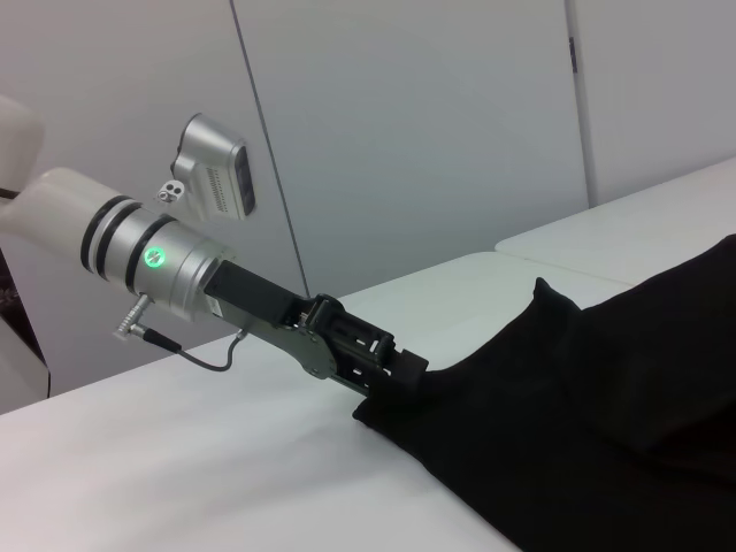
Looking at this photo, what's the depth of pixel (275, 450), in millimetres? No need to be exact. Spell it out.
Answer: four hundred eighty-one millimetres
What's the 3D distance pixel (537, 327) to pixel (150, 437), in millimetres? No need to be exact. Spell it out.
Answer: three hundred fourteen millimetres
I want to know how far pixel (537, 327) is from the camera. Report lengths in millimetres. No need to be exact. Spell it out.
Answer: five hundred forty-eight millimetres
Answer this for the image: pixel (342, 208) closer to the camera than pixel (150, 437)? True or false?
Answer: false
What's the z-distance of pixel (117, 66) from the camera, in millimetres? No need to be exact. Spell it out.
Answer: seven hundred fifty-one millimetres
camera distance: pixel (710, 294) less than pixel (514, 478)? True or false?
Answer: false
